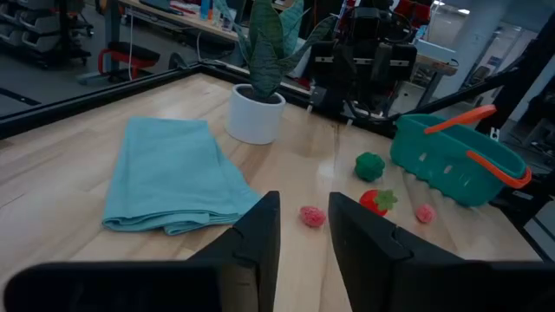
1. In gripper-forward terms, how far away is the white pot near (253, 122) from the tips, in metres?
About 0.358m
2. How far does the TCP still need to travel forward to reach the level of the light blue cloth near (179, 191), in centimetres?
About 18.1cm
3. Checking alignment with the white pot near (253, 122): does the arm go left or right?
Left
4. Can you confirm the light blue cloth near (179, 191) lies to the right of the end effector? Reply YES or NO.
NO
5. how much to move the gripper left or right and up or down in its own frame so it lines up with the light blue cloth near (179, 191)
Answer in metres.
Left by 0.121m and down by 0.083m
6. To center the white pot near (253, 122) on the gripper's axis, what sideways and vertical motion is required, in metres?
Left by 0.054m and down by 0.046m
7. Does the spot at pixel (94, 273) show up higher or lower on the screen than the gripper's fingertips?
Lower
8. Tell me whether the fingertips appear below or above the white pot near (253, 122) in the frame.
Below
